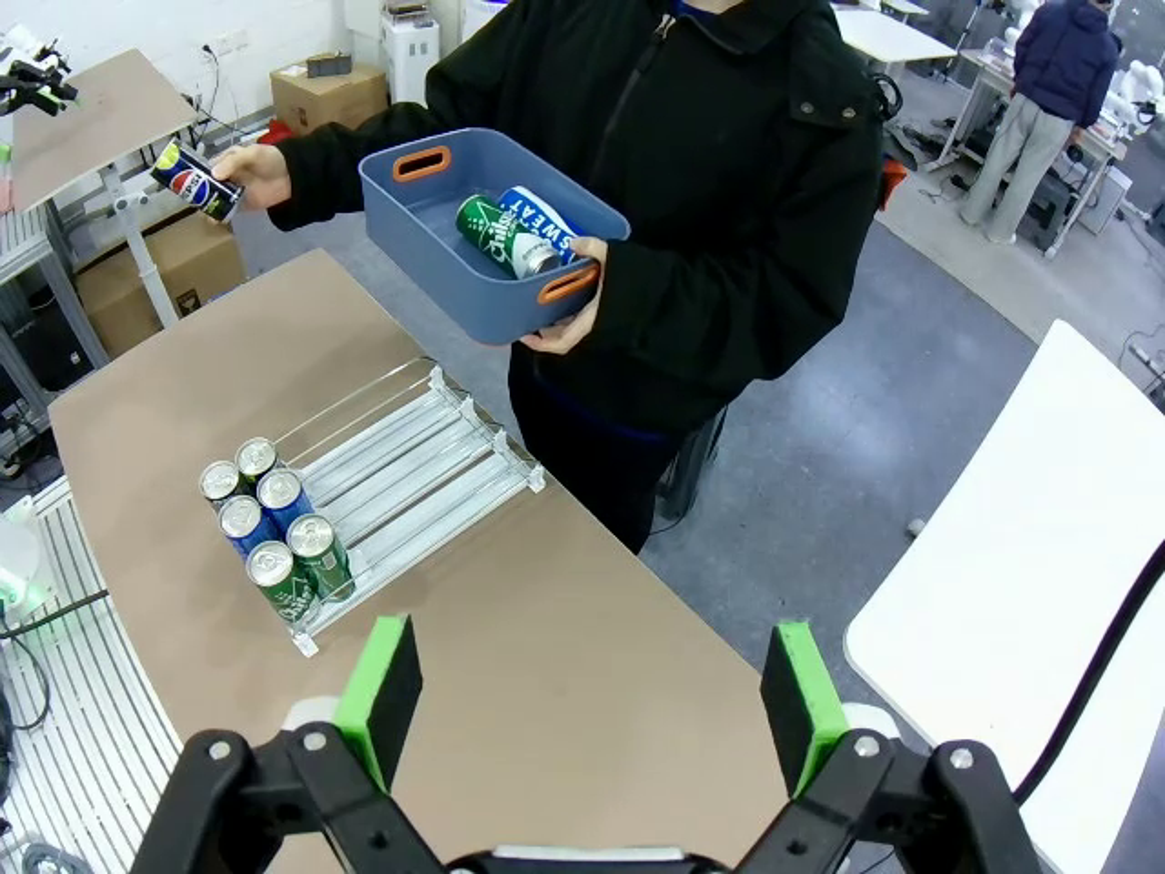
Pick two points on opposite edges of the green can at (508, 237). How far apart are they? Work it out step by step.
True size ~ 5.0 cm
Endpoints: (490, 257), (521, 224)
Apparent size = sqrt((521 - 490)**2 + (257 - 224)**2) = 45 px
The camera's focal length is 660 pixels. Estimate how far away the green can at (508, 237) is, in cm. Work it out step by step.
Depth = focal length * true size / apparent size = 660 * 5.0 / 45 = 73.3 cm
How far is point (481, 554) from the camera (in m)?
0.807
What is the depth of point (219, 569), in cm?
75.3
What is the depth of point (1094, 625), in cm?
81.8
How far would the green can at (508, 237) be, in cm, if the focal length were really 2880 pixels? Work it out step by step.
Depth = focal length * true size / apparent size = 2880 * 5.0 / 45 = 320.0 cm
